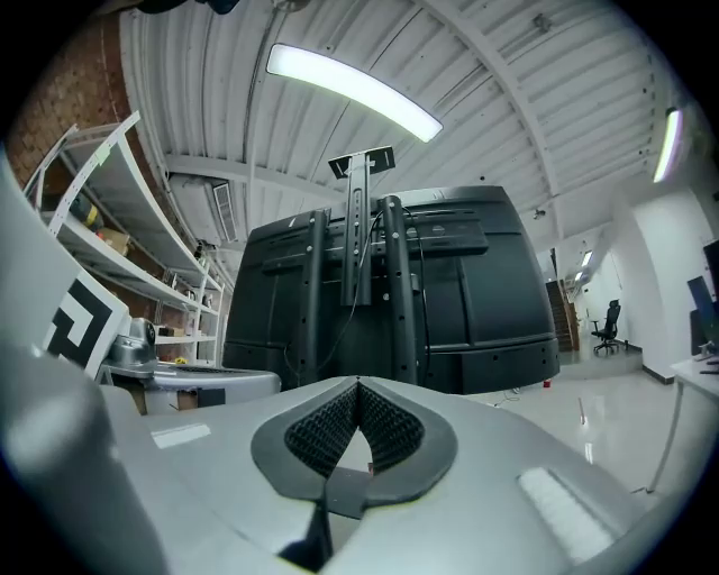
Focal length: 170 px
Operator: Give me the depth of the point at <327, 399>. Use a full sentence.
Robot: From the lens, the point at <327, 399> is about 3.0 in away.
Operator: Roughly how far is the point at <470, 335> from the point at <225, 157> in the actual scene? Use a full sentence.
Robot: The point at <470, 335> and the point at <225, 157> are 98.1 in apart.
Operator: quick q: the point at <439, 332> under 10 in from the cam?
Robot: No
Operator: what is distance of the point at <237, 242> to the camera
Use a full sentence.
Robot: The point at <237, 242> is at a depth of 108.3 in.
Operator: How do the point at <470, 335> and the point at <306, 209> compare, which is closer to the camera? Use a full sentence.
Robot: For the point at <470, 335> versus the point at <306, 209>, closer to the camera is the point at <470, 335>.
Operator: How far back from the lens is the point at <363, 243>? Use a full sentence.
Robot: By my estimate, the point at <363, 243> is 17.0 in from the camera.
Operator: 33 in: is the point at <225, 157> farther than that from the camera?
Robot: Yes
